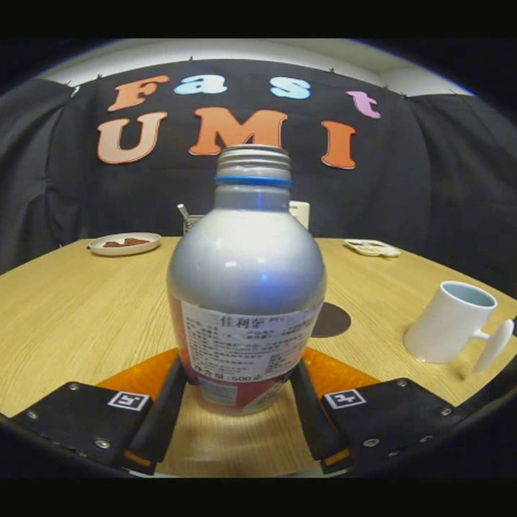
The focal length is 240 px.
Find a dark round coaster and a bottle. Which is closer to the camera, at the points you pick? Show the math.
Dark round coaster: pixel (334, 320), depth ~ 24.4 cm
Bottle: pixel (245, 270), depth ~ 7.6 cm
Comparison: 7.6 < 24.4
Closer: bottle
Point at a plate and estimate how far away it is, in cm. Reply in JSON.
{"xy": [127, 250], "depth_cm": 52.0}
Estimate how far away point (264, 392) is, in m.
0.107
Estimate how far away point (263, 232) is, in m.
0.080
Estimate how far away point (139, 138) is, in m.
0.643
